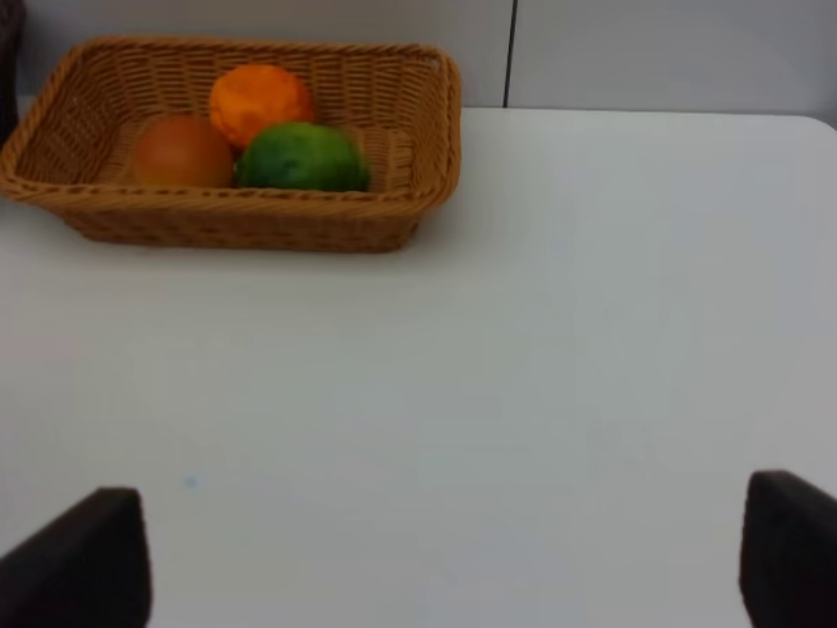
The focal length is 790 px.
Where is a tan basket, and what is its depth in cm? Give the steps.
Position in the image: (237, 215)
Opposite edges: (10, 137), (461, 150)
Span in pixels = sqrt((461 - 10)^2 + (150 - 137)^2) = 451 px
True span: about 29.4 cm
Distance = focal length * true span / span in pixels = 790 * 29.4 / 451 = 51.5 cm
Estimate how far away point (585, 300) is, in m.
0.527
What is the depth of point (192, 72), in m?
0.623
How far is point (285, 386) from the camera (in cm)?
47.7
